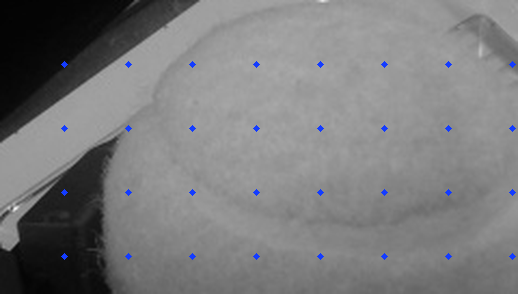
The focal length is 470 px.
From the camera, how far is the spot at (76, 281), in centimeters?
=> The depth is 7.2 cm.
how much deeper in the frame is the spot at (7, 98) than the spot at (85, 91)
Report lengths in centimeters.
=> That's about 87.7 cm.
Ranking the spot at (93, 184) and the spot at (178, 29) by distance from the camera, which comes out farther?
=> The spot at (178, 29) is the farther one.
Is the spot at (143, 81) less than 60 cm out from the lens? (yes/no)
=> yes
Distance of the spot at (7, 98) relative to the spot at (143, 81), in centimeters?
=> approx 105.2 cm
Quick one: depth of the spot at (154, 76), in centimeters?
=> 31.3 cm, roughly.
